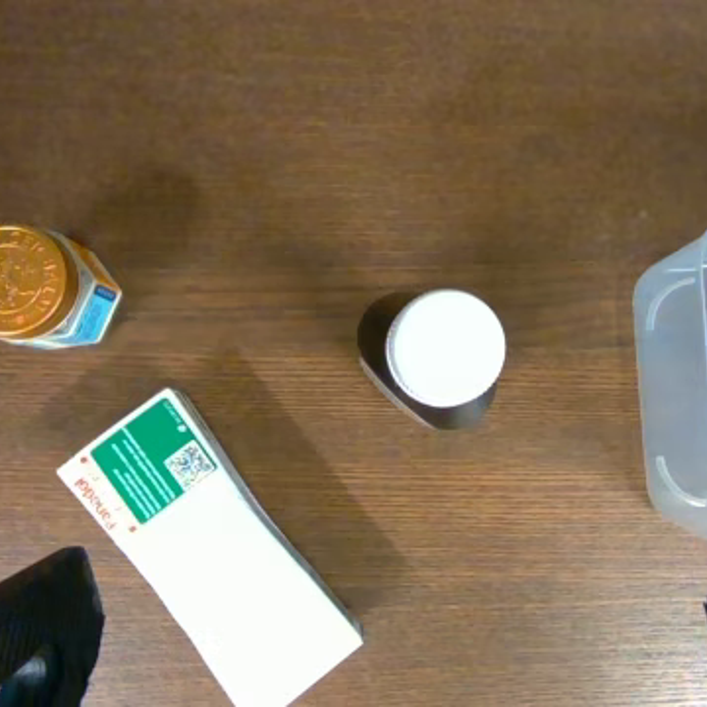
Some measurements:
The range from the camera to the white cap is 16 cm.
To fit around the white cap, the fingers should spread 3 cm.
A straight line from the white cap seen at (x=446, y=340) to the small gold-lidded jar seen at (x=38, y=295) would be 15 cm long.
